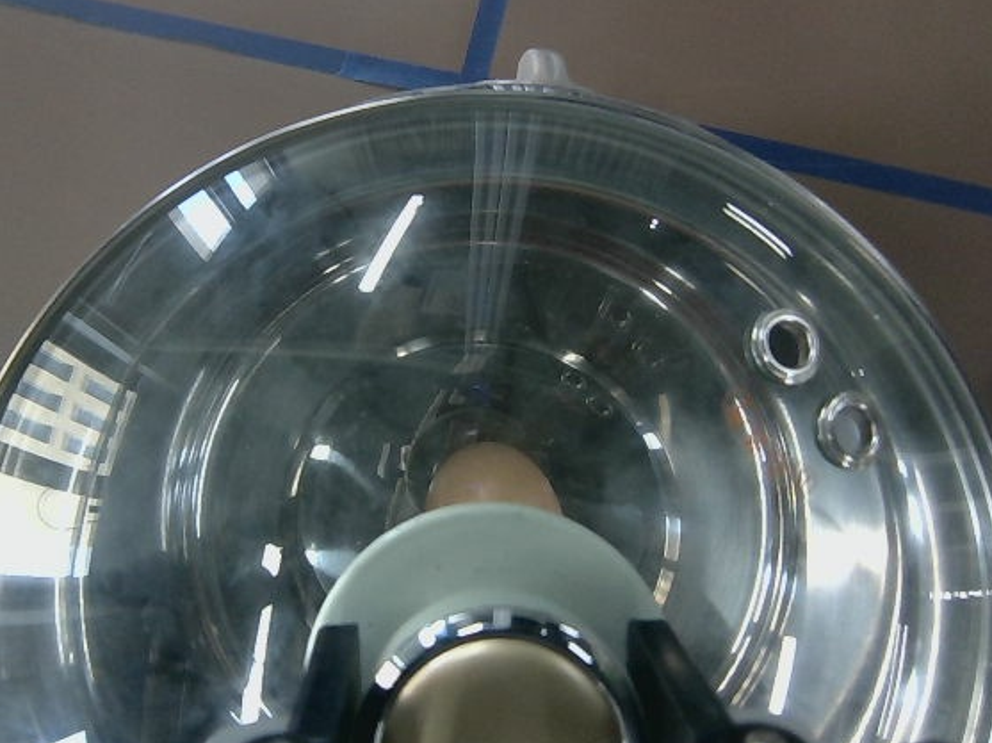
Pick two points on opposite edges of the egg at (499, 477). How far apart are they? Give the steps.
True span ≈ 3.7 cm
Opposite edges: (434, 475), (548, 480)
Span in the image = √((548 - 434)² + (480 - 475)²) = 114 px
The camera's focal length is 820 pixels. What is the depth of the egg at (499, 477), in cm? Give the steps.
Distance = focal length · true span / span in the image = 820 · 3.7 / 114 = 26.6 cm
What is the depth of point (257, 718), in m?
0.242
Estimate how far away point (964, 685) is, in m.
0.186
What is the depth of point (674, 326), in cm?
25.1
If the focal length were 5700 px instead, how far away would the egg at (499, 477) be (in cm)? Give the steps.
Distance = focal length · true span / span in the image = 5700 · 3.7 / 114 = 185.0 cm
